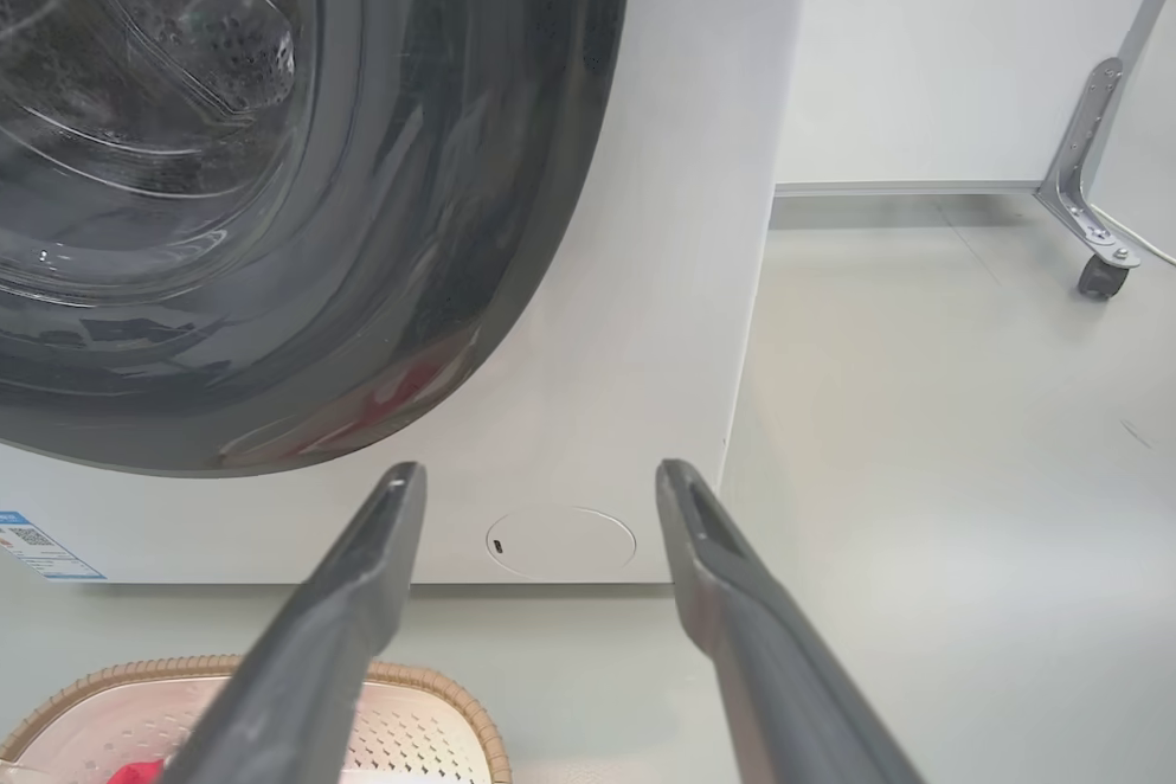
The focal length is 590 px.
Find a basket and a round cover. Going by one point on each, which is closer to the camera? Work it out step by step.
Basket: at (419, 739), depth ~ 38.3 cm
Round cover: at (563, 542), depth ~ 46.3 cm
Depths: 38.3 < 46.3
Closer to the camera: basket
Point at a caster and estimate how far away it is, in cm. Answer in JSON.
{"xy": [1101, 276], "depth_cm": 73.6}
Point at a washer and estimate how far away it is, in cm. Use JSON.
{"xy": [610, 349], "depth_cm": 32.8}
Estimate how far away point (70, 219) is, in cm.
31.2
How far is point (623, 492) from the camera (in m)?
0.417
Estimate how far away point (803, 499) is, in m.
0.592
